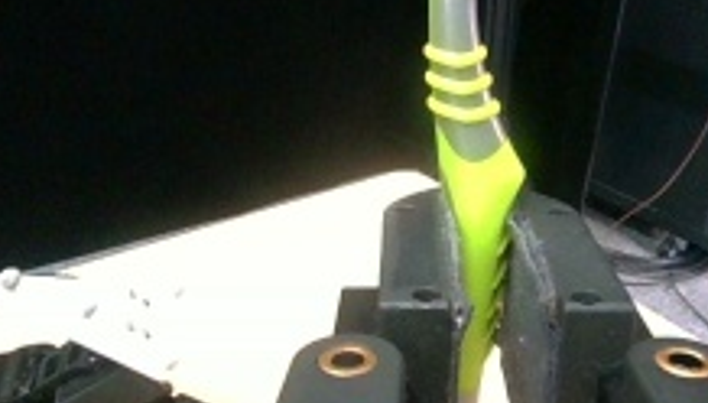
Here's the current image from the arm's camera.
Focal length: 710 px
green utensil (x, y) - (466, 203)
